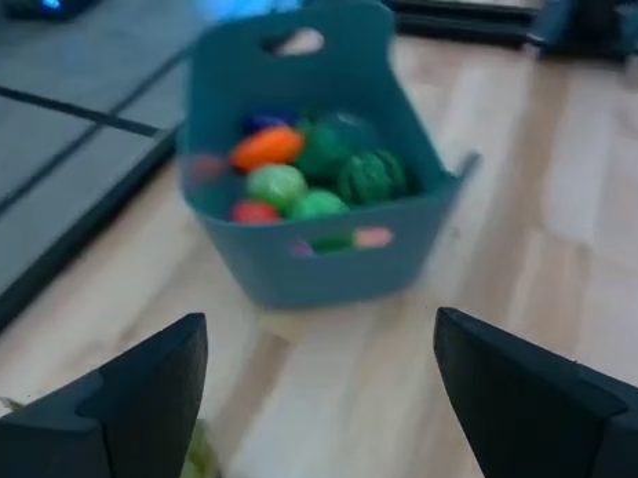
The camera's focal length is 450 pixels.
### To get my fingers lined up with the produce at column 276, row 185, which way and how far do I move sideways? Use a full sentence.
The off-center distance of the produce at column 276, row 185 from the gripper centerline is 1.2 centimetres to the left.

### From fingertips to the orange carrot at column 268, row 143, what's the distance? Use a full sentence.
The separation between the fingertips and the orange carrot at column 268, row 143 measures 34.8 centimetres.

### In gripper-forward terms, how far away is the produce at column 276, row 185 from the tips? Use a full sentence.
Along where the gripper points, the separation between its tips and the produce at column 276, row 185 is 28.2 centimetres.

